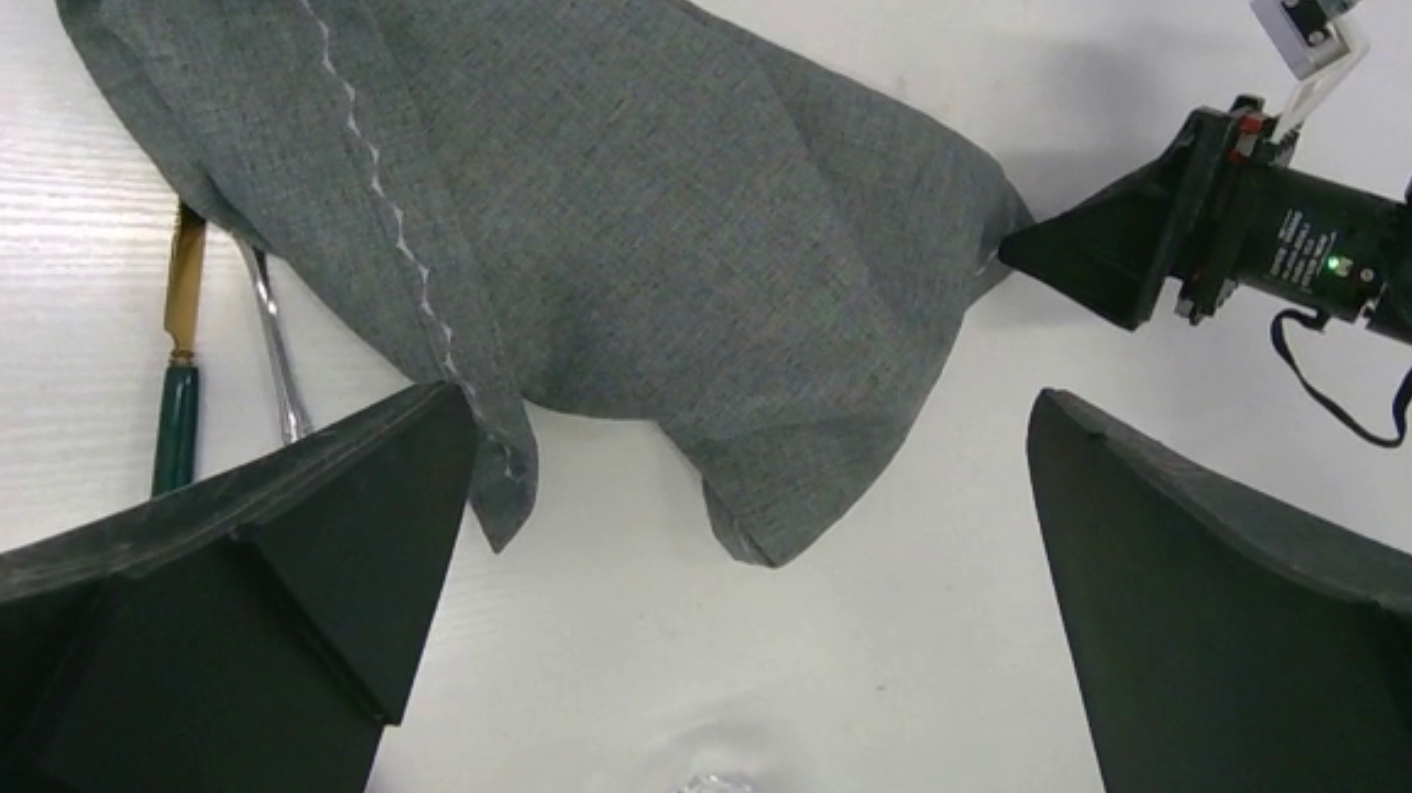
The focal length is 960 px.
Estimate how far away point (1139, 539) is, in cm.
10.3
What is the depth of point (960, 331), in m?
0.505
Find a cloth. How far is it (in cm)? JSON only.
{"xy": [573, 194], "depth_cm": 38.4}
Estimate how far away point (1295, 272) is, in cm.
39.3
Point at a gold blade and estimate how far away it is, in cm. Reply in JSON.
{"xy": [187, 255], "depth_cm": 33.9}
